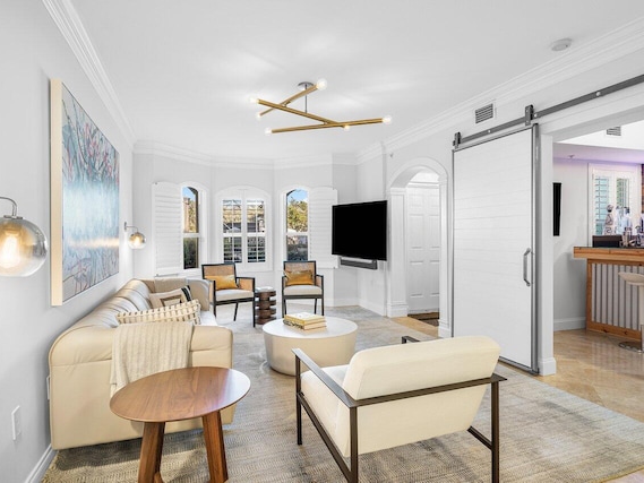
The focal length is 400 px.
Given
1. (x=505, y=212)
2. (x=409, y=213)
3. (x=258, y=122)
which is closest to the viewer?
(x=505, y=212)

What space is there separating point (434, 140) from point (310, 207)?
8.95 feet

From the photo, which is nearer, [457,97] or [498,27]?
[498,27]

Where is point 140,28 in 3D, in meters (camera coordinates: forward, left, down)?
(2.74, 1.26, -1.48)

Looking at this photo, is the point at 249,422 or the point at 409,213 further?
the point at 409,213

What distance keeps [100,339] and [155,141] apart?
4.49 meters

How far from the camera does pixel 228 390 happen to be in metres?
1.87

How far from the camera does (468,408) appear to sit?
6.55ft

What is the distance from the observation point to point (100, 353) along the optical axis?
7.14ft

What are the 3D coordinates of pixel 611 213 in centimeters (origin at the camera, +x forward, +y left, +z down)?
(542, -393, -38)

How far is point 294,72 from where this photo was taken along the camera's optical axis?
3480 mm

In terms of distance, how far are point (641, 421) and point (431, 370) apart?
2010 millimetres

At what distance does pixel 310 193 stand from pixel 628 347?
4.91m

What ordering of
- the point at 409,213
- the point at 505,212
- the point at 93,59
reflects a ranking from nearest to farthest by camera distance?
the point at 93,59, the point at 505,212, the point at 409,213

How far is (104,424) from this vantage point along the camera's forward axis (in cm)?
221

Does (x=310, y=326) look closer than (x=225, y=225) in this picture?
Yes

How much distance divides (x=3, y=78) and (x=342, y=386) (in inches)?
80.8

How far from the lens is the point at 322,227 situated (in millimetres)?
7020

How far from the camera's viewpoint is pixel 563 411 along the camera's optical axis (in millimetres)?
2854

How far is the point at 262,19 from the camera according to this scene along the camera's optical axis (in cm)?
264

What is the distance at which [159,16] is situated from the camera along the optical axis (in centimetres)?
259

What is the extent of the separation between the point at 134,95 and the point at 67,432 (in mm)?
3190

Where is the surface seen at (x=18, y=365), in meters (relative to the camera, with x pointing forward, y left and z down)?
(1.83, 1.41, 0.58)
